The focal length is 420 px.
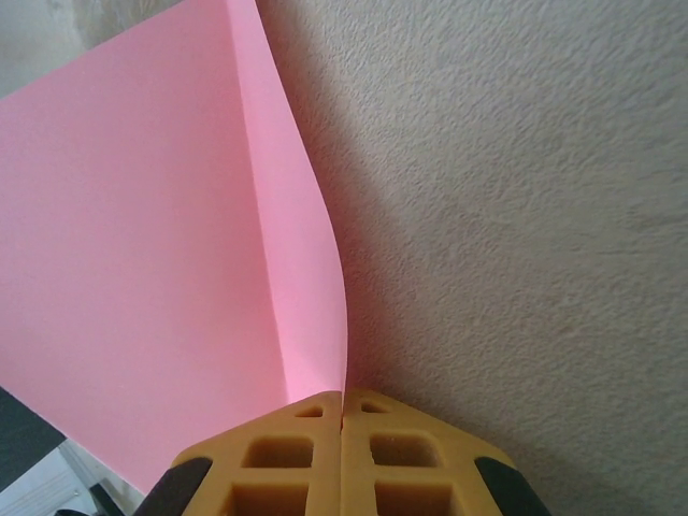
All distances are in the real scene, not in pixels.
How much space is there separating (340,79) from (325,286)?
4.1 cm

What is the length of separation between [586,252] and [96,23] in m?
0.14

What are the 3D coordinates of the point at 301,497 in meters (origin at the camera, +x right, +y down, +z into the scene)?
(-0.006, 0.034, 0.059)

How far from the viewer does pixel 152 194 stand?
0.350ft

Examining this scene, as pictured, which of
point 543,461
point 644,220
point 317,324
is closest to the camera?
point 644,220

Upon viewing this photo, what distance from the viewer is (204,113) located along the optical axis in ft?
0.32

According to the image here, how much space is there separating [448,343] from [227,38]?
0.08 m

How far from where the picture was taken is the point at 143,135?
4.08 inches

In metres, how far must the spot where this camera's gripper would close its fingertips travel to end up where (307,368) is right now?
0.01

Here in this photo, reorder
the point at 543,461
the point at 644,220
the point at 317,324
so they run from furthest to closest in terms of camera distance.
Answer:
1. the point at 317,324
2. the point at 543,461
3. the point at 644,220

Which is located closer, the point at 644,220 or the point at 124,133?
the point at 644,220

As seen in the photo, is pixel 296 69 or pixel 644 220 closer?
pixel 644 220

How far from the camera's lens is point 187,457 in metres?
0.06

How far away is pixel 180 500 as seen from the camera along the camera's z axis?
54mm

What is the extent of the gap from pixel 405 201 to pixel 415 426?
0.127 ft

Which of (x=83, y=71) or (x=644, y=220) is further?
(x=83, y=71)

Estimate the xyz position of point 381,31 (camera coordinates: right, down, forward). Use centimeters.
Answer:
(0.6, -3.4, 6.5)

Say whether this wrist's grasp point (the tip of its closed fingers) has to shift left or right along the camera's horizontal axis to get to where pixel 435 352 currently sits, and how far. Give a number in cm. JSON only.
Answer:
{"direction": "right", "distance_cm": 1.7}

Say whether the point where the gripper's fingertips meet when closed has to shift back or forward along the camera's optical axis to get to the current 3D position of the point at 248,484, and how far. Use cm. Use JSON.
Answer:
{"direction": "back", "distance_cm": 3.5}

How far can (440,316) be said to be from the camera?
2.96 inches

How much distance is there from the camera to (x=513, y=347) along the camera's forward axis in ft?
0.22

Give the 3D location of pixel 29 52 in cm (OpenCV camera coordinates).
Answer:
(-12.3, -8.0, 16.6)

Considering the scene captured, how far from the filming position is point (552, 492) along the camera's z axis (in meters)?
0.07

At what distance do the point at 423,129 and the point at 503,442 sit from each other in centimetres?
5.6

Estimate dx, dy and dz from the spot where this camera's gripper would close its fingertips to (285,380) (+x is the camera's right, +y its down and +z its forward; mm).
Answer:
(-15, -1, 17)

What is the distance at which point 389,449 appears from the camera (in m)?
0.07
